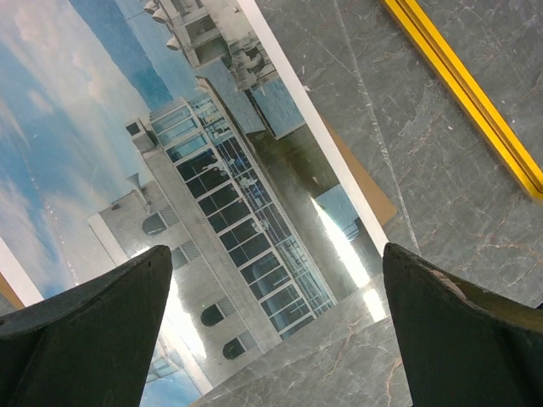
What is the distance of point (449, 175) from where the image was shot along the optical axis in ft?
1.232

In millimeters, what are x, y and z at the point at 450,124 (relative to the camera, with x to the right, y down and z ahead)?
(185, -82, 375)

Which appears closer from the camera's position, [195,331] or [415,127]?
[195,331]

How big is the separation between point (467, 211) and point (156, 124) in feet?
1.050

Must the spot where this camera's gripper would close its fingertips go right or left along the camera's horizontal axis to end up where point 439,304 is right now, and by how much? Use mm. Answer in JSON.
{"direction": "right", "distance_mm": 42}

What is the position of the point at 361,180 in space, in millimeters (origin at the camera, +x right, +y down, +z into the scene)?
(87, -22, 353)

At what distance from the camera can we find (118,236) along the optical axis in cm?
31.2

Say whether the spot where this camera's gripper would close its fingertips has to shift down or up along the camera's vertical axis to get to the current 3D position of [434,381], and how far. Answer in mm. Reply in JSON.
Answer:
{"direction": "down", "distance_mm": 29}

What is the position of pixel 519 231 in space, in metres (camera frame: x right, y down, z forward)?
(0.272, 0.030, 0.393)

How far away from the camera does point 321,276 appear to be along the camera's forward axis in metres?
0.346

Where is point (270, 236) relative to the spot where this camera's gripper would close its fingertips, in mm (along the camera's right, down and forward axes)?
(-2, 12, 187)

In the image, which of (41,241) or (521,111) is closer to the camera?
(41,241)

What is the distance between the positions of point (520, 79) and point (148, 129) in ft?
1.286

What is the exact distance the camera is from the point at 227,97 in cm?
32.8

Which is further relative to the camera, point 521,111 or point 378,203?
point 521,111

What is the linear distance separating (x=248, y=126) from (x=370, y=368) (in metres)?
0.263

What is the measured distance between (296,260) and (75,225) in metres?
0.192

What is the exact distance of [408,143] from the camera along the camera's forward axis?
1.202ft

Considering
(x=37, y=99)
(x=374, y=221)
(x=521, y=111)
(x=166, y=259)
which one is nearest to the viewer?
(x=166, y=259)

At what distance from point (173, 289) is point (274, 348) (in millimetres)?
108

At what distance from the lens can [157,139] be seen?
12.48 inches

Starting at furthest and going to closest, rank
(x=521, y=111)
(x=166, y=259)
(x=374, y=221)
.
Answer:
(x=521, y=111) > (x=374, y=221) > (x=166, y=259)

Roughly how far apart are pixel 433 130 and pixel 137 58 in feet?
0.954

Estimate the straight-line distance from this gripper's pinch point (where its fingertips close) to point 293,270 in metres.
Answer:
0.197

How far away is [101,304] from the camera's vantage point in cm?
9.0

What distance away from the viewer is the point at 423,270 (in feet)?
0.354

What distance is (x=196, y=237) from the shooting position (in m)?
0.324
